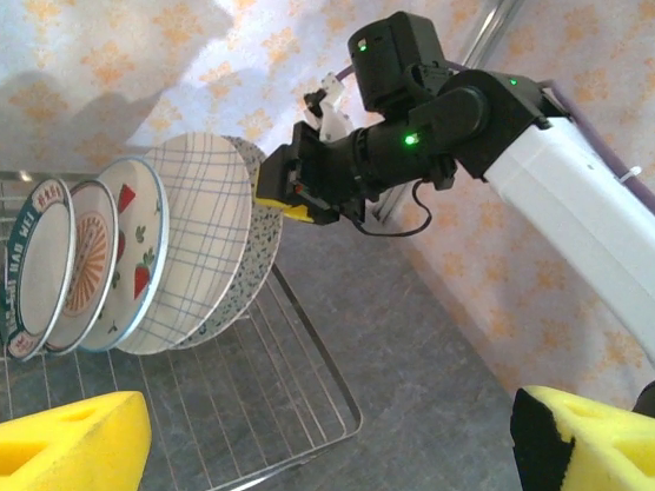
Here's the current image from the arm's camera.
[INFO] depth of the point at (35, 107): 54.3 cm.
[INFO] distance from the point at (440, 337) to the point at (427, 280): 18.7 cm.
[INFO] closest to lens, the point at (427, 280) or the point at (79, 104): The point at (79, 104).
